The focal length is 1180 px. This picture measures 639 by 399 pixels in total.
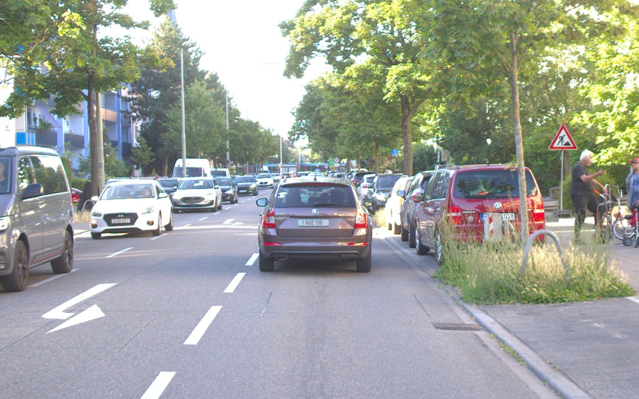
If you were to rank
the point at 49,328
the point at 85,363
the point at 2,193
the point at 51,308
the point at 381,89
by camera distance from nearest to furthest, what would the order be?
the point at 85,363 < the point at 49,328 < the point at 51,308 < the point at 2,193 < the point at 381,89

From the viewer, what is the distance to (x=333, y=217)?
1684 cm

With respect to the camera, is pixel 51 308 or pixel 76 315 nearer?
pixel 76 315

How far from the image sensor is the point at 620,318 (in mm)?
12116

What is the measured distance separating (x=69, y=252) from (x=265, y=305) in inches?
213

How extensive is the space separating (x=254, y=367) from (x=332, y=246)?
7468 millimetres

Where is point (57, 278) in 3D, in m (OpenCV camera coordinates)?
(-3.89, 1.17, 17.54)

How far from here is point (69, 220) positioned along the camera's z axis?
18043mm

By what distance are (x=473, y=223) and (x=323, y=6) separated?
743 inches

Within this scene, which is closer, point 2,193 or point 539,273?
point 539,273

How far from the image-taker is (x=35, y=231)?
1604 centimetres

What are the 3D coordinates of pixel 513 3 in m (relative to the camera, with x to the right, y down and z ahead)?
(2.34, -2.35, 14.27)

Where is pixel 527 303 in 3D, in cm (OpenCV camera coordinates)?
(241, 119, 1371)

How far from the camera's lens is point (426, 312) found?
13.3m

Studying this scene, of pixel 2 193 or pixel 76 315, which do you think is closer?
pixel 76 315

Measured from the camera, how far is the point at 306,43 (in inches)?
1341

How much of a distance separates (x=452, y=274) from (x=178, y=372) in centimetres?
852

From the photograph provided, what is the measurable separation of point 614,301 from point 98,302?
5.98 metres

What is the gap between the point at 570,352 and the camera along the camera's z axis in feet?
33.5

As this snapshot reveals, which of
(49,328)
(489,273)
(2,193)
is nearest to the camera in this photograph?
(49,328)

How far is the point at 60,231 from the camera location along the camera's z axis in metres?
17.4

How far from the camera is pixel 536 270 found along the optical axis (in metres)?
13.9

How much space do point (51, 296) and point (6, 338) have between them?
4012 mm
